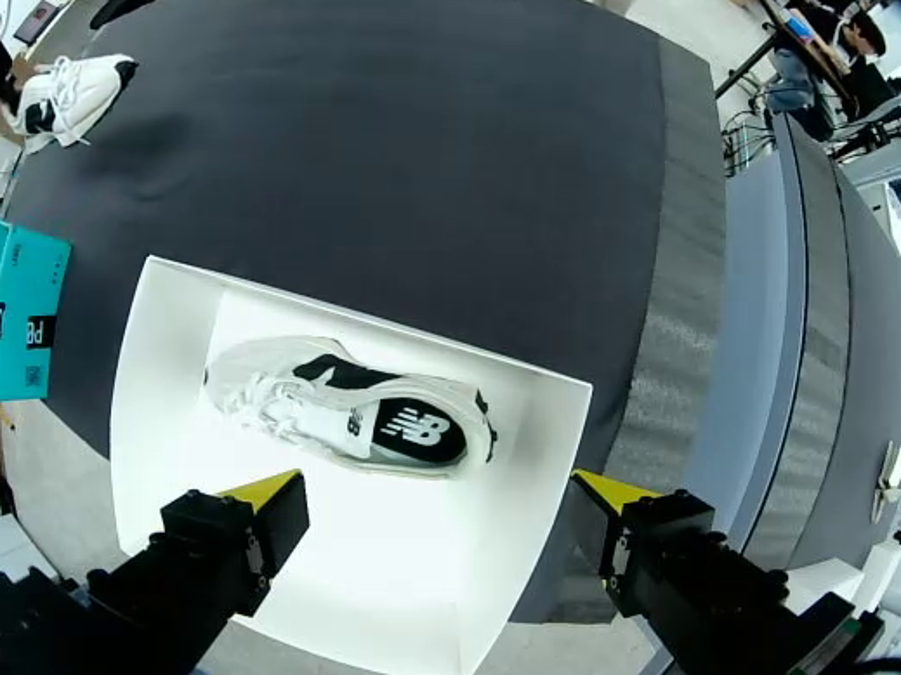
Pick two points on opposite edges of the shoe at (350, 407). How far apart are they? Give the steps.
Physical size ≈ 8.3 cm
Edges: (333, 458), (364, 366)
Apparent size = √((364 − 333)² + (458 − 366)²) = 97 px
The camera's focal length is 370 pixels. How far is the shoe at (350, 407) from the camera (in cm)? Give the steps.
Distance from the camera = focal length × physical size ÷ apparent size = 370 × 8.3 ÷ 97 = 31.7 cm
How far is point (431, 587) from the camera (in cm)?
36.2
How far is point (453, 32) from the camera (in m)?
0.399
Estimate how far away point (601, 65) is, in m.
0.400
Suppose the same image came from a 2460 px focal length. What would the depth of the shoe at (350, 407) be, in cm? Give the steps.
Distance from the camera = focal length × physical size ÷ apparent size = 2460 × 8.3 ÷ 97 = 210.5 cm
